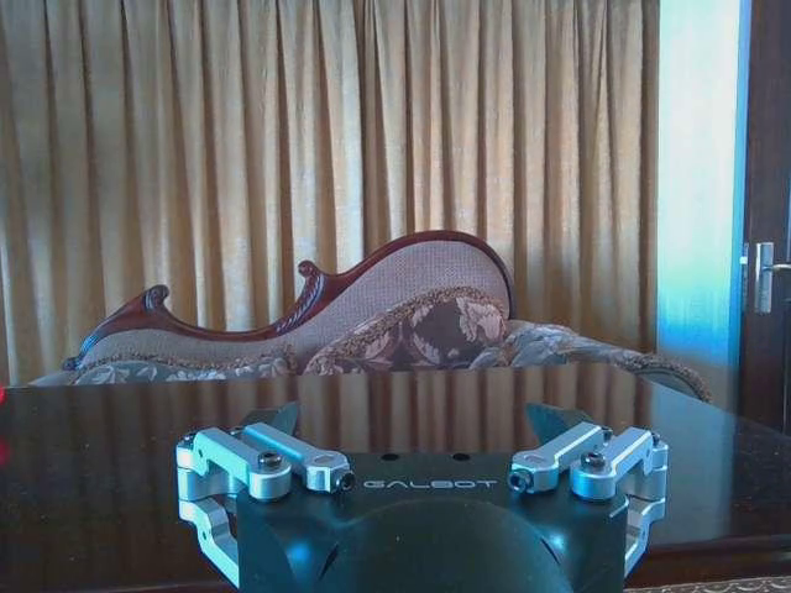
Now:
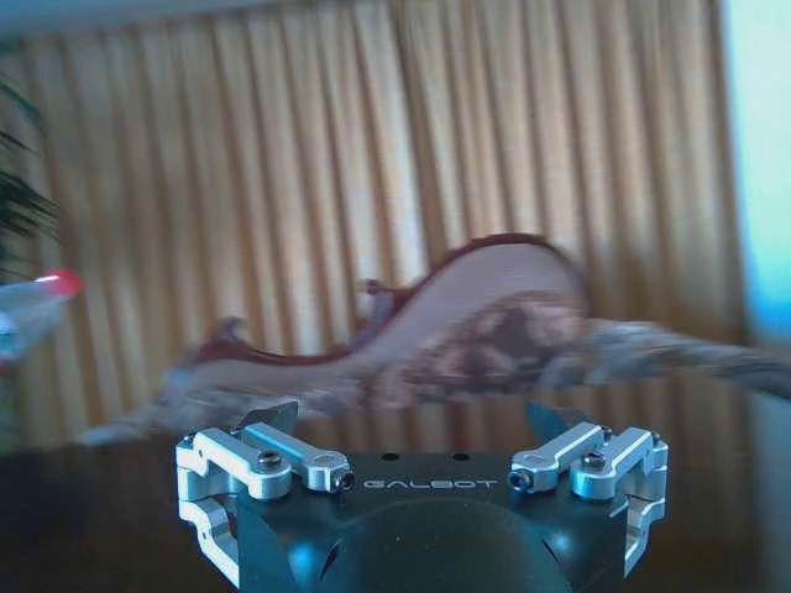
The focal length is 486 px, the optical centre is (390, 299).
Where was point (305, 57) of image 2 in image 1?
[262, 28]
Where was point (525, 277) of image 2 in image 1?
[458, 274]
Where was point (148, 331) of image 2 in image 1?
[62, 293]
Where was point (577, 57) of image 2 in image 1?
[527, 72]
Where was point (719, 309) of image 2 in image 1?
[627, 322]
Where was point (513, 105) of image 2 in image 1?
[463, 109]
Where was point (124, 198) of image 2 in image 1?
[47, 147]
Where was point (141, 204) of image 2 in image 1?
[67, 156]
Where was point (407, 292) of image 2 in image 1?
[342, 277]
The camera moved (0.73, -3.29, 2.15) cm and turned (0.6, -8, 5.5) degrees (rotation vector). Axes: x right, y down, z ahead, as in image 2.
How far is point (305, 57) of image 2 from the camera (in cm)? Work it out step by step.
In image 1: (262, 28)
Lens distortion: small
Without the rotation = (262, 28) rotated by (-0.6, 8, -5.5) degrees = (309, 52)
Shift in y = 52 - 57 = -5 px, too small to triangulate
Depth by eye ~ 232.9 cm
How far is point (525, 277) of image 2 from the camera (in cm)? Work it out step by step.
In image 1: (458, 274)
Lens distortion: small
Without the rotation = (458, 274) rotated by (-0.6, 8, -5.5) degrees = (526, 269)
Shift in y = 269 - 277 = -8 px, too small to triangulate
Depth by eye ~ 176.2 cm
